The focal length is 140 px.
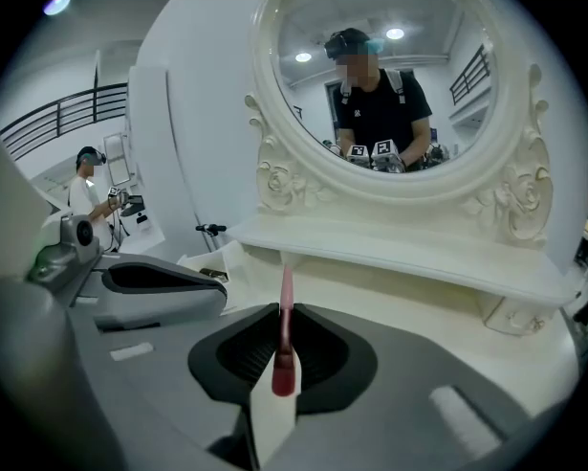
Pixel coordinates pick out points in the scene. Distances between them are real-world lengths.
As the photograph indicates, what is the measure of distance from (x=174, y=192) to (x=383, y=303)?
3.577 feet

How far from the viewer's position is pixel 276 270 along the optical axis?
0.325 metres

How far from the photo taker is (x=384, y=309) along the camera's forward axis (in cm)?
19.8

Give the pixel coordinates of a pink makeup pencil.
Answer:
(285, 284)

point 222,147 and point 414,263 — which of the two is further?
point 222,147

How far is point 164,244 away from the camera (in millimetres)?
715

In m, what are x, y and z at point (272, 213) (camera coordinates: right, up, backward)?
(-0.059, 0.063, -0.401)

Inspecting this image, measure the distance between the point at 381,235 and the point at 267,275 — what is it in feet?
0.807

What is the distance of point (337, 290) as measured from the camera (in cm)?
25.4

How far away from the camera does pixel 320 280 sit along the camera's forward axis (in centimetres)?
28.5

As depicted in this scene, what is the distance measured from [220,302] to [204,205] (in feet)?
2.633

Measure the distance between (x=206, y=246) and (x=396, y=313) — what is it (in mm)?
1104

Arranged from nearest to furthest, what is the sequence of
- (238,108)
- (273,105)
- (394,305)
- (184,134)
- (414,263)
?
(414,263)
(394,305)
(273,105)
(238,108)
(184,134)

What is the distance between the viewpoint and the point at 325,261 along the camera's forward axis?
33.2cm

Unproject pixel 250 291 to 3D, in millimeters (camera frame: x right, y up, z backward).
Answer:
(-91, -117, -283)

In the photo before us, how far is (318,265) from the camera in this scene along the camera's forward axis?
324 mm

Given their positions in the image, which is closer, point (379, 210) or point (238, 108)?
point (379, 210)

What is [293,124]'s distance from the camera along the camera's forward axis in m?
0.254
